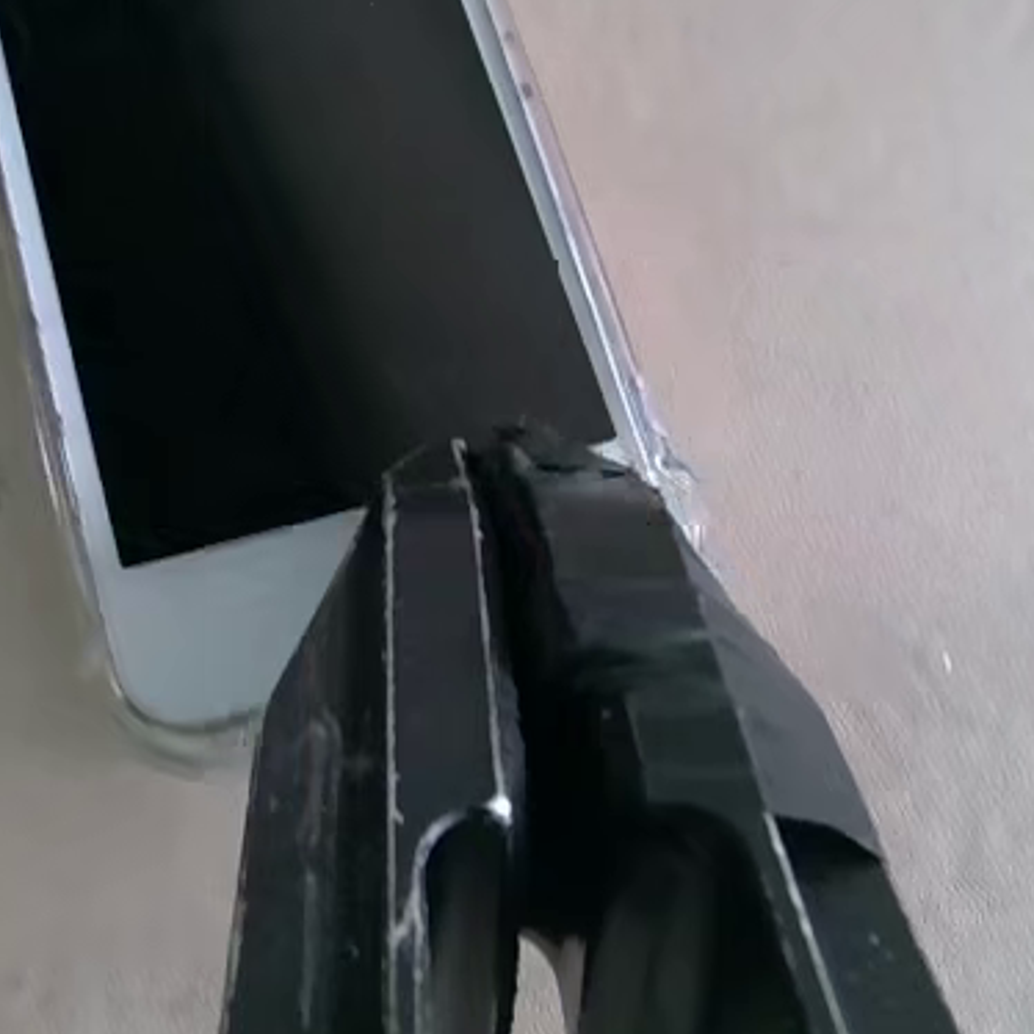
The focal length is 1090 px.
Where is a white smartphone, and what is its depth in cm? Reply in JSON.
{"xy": [280, 338], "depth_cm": 10.4}
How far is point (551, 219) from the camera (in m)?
0.11
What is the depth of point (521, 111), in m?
0.12
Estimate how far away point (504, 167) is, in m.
0.11
